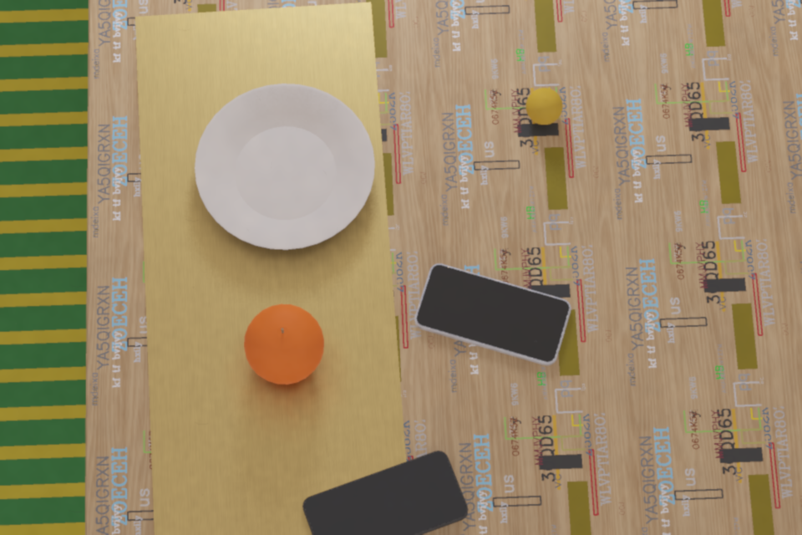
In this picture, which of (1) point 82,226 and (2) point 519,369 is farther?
(1) point 82,226

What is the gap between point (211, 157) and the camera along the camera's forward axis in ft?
8.029

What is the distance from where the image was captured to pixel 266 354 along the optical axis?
2.317m

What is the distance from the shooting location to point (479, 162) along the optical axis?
2.468 m

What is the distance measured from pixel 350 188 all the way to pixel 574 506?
1.356ft

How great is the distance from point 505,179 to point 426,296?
0.161 meters

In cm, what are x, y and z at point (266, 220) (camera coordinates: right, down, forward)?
(-14.2, -5.0, 243.4)

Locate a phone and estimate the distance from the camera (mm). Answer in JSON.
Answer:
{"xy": [493, 314], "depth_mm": 2399}

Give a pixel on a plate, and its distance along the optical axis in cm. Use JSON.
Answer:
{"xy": [284, 166], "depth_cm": 245.8}

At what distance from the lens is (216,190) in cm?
243.6

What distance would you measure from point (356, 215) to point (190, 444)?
0.975 feet

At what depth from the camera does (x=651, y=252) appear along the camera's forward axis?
243.4 centimetres

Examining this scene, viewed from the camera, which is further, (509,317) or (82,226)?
(82,226)

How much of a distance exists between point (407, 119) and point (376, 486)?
41.3cm

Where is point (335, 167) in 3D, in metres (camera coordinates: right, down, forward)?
(-0.070, -0.107, 2.458)

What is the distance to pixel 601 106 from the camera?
2.492 meters

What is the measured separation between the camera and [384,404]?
2371mm

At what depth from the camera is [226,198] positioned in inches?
95.95

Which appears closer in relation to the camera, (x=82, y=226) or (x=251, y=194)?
(x=251, y=194)
